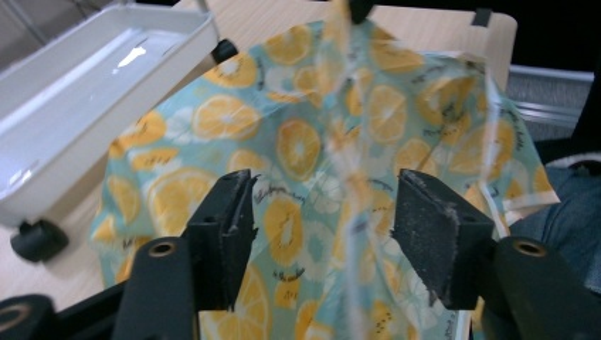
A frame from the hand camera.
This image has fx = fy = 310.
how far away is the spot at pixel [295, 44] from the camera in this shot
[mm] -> ~288 mm.
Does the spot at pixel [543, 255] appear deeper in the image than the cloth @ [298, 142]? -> No.
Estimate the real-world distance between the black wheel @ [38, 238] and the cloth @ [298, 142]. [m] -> ~0.248 m.
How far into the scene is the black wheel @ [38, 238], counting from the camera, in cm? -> ~27.3 cm.
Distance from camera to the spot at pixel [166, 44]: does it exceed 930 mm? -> No.
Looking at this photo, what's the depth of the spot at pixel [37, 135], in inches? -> ~13.9 in.
